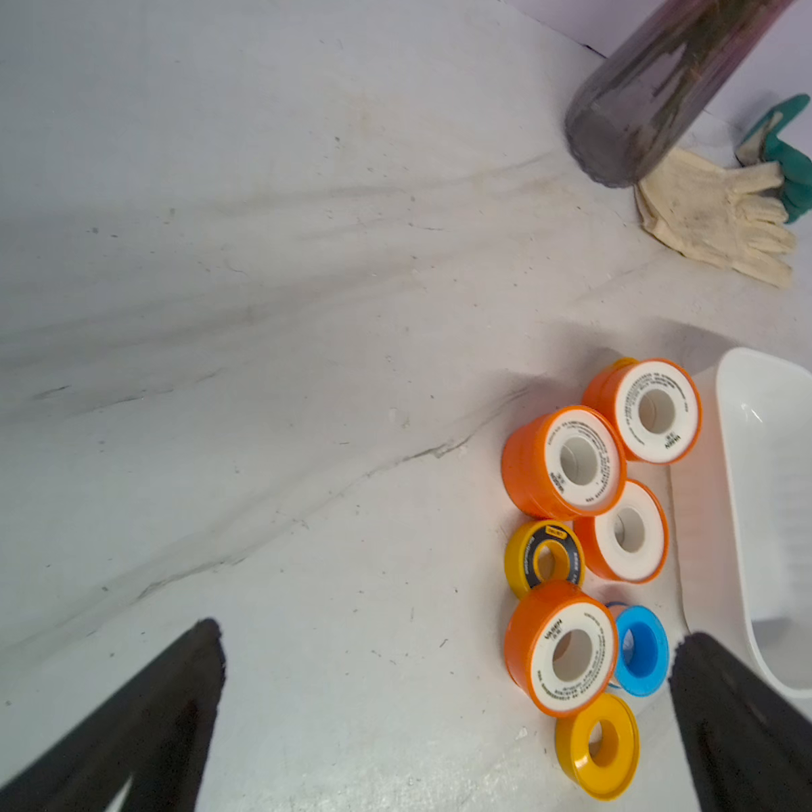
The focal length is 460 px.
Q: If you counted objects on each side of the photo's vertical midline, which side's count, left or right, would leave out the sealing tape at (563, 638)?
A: left
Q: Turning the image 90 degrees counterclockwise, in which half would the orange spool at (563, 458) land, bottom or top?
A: top
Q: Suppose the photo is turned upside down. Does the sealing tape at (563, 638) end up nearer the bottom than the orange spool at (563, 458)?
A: no
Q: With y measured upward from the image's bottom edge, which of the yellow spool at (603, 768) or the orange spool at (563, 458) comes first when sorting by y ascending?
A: the yellow spool
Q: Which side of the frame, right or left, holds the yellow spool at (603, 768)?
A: right
